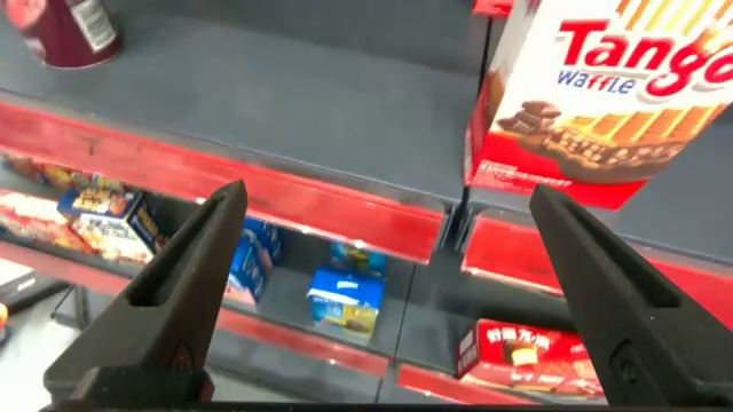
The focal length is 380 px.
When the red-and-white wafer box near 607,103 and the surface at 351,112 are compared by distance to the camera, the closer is the red-and-white wafer box near 607,103.
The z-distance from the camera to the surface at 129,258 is 62.1 centimetres.
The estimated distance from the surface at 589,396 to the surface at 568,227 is 54.4 centimetres.
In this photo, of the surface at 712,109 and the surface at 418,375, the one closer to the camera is the surface at 712,109.
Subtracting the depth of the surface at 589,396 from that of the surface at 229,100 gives -21.8 centimetres.
